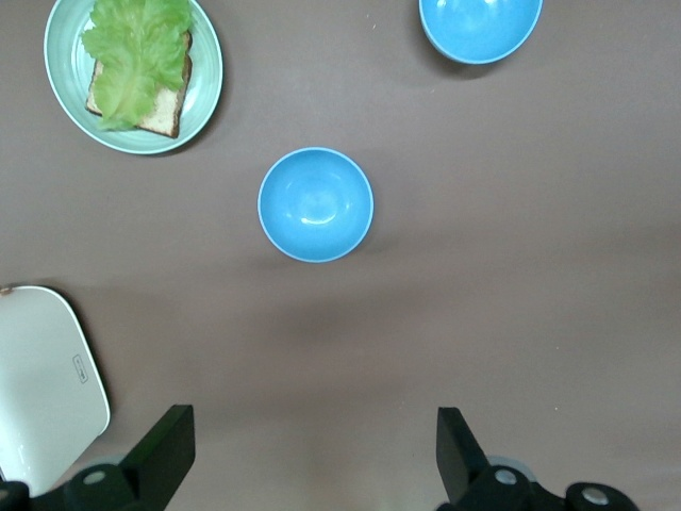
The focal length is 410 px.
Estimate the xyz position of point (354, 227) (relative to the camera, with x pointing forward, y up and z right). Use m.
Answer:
(0.504, 0.040, 0.013)

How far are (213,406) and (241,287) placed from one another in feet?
0.609

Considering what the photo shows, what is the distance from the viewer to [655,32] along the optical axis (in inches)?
19.55

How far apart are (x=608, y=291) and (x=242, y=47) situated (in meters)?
0.579

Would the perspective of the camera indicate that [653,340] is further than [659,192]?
Yes

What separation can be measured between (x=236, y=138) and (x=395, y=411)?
1.434 ft

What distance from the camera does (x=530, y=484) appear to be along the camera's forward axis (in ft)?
0.334

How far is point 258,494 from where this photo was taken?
0.632m

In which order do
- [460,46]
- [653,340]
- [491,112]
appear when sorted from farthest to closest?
[653,340] → [491,112] → [460,46]

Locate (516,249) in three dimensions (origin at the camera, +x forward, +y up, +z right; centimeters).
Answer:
(55.3, 1.4, 23.2)

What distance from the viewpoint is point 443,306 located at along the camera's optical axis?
1.865 ft

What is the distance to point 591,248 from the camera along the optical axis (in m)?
0.555

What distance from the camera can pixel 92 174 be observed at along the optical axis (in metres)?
0.518

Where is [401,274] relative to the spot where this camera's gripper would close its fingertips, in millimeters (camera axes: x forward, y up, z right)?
(393, 43, 88)

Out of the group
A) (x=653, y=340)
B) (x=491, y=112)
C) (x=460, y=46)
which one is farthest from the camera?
(x=653, y=340)

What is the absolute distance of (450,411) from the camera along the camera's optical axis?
14.3 centimetres

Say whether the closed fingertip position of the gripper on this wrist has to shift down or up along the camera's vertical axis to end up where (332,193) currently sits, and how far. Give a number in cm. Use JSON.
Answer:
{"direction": "up", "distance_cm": 14.5}

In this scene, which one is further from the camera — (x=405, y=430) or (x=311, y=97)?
(x=405, y=430)

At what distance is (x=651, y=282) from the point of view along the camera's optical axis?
1.865 feet

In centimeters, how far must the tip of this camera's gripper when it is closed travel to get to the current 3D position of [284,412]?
47.0

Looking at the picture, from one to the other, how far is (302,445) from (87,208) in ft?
1.459

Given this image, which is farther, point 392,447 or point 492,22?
point 392,447

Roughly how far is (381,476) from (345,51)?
0.600 meters

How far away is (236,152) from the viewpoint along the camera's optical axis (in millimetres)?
517

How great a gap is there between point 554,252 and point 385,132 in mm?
280

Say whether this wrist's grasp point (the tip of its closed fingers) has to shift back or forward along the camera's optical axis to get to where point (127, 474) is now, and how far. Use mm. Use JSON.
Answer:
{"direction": "back", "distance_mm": 53}

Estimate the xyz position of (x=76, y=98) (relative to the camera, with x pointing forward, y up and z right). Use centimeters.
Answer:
(48.4, 19.1, -31.7)
